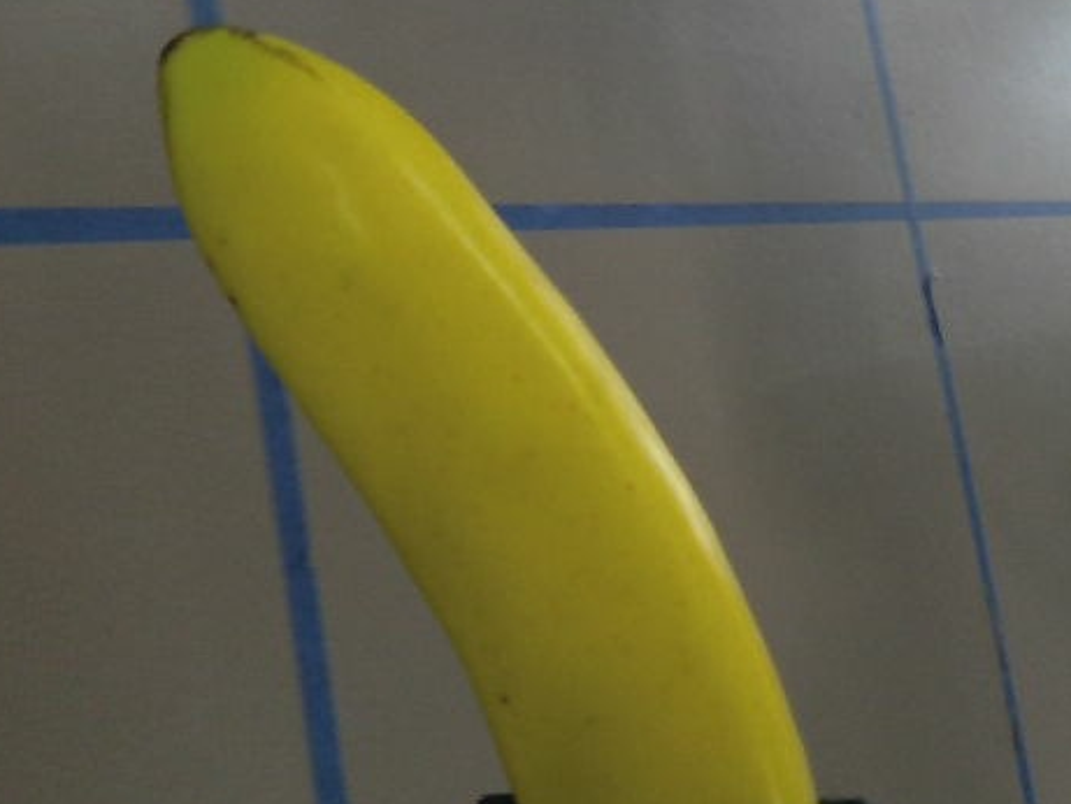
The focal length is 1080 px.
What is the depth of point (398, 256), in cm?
13.2
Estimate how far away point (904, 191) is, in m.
0.604
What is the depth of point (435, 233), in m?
0.135
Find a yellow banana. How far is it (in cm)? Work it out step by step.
Position in the image: (498, 447)
Edge pixels: (370, 502), (613, 364)
Size in pixels = √((613 − 370)² + (502 − 364)²) = 279 px
Real size ≈ 3.5 cm
Distance = focal length × real size ÷ size in pixels = 1080 × 3.5 ÷ 279 = 13.5 cm
